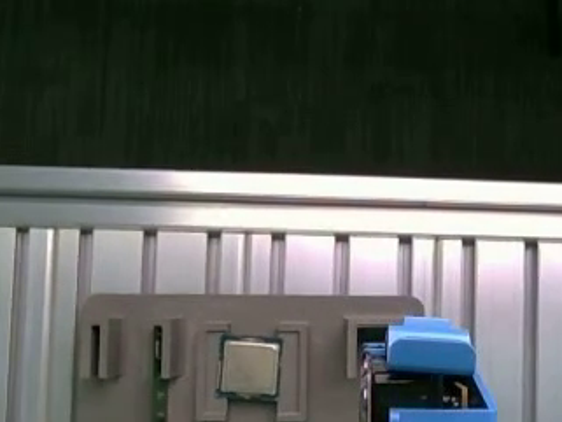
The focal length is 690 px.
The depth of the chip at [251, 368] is 15.9 inches.
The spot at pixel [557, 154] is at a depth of 48.1 inches.
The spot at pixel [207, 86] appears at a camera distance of 51.1 inches.
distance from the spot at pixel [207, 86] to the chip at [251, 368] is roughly 37.6 inches
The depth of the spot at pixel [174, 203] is 17.5 inches.
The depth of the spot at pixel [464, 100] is 49.3 inches.
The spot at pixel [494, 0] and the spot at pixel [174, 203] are 40.3 inches apart.
